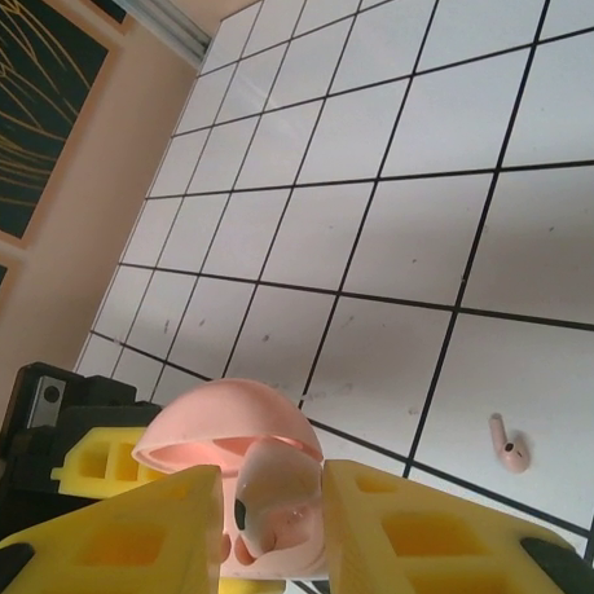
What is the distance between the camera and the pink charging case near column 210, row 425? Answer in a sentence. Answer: The camera is separated from the pink charging case near column 210, row 425 by 10.9 centimeters.
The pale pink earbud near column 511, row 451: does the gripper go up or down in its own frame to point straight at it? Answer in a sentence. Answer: To aim directly at the pale pink earbud near column 511, row 451, the end effector must shift, in its own frame, down.
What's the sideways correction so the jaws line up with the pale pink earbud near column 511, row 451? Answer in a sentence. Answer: With respect to the gripper tips, the lateral displacement of the pale pink earbud near column 511, row 451 is 12.8 centimeters right.
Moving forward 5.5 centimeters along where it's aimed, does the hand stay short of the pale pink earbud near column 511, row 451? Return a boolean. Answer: true
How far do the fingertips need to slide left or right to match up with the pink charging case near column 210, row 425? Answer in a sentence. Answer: The lateral move that lines the hand up with the pink charging case near column 210, row 425 is 1.3 centimeters left.
